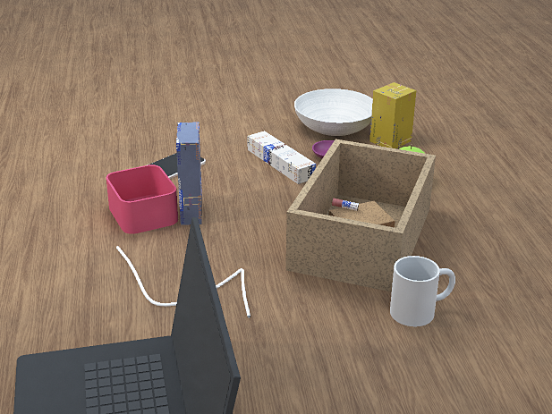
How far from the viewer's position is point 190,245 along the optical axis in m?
1.243

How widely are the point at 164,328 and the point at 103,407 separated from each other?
201 millimetres

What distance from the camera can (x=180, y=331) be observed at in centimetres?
127.0

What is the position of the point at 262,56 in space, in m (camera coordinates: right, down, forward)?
(-0.038, -0.424, 2.428)

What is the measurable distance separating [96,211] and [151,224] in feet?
0.443

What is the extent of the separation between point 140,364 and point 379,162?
2.132 ft

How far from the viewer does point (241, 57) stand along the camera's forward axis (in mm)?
2420

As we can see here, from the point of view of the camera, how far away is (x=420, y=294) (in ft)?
4.437

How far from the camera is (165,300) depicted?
1440mm

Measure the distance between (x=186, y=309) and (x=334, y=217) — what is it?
13.09 inches

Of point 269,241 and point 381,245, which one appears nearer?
point 381,245

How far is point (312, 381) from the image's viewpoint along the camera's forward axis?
127.2 cm

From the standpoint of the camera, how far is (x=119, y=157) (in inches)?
74.22

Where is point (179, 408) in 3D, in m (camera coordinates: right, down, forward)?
(-0.135, 0.281, 1.206)

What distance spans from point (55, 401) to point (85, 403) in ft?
0.140

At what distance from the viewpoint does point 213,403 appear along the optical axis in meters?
1.036

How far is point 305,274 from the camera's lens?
4.949ft

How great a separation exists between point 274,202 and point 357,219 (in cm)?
19.6

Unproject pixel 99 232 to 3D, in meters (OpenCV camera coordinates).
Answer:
(-0.330, 0.049, 1.621)
